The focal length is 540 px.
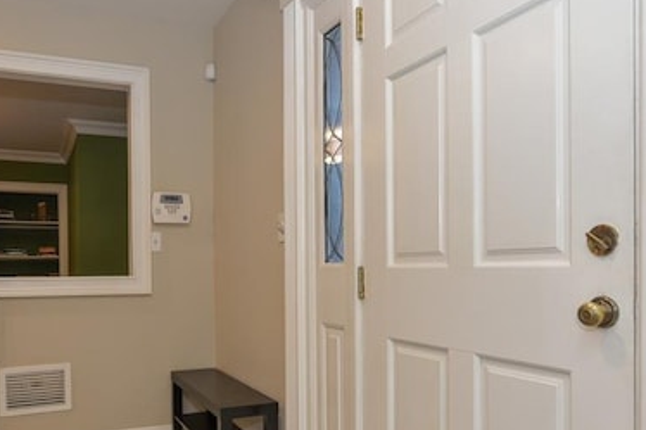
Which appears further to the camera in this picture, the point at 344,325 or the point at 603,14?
the point at 344,325

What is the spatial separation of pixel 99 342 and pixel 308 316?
4.44ft

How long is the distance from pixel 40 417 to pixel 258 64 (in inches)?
82.9

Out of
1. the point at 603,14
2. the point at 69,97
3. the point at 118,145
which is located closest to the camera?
the point at 603,14

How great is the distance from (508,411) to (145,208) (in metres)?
2.20

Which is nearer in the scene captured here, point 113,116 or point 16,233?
point 113,116

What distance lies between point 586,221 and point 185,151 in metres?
2.32

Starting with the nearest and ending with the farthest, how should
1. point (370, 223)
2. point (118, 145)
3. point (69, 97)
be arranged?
point (370, 223)
point (69, 97)
point (118, 145)

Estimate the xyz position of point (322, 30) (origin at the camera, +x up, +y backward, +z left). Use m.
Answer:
(0.69, -2.15, 0.02)

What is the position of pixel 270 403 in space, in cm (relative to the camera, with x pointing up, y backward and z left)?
(-80, -219, 23)

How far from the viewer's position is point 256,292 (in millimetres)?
2556

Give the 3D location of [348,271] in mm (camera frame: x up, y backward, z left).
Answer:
(-204, -1895, -80)

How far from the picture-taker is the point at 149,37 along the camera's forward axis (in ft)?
9.92

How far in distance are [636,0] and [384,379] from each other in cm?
114

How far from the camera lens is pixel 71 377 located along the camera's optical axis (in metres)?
2.65

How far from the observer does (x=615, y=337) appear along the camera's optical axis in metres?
1.11

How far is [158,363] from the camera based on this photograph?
2889mm

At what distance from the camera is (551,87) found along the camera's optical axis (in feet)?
4.18

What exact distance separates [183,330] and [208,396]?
72 centimetres

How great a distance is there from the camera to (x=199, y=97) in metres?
3.12

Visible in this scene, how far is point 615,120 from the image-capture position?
1153 mm

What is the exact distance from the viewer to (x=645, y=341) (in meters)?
1.06

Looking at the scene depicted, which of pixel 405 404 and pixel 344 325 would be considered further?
pixel 344 325
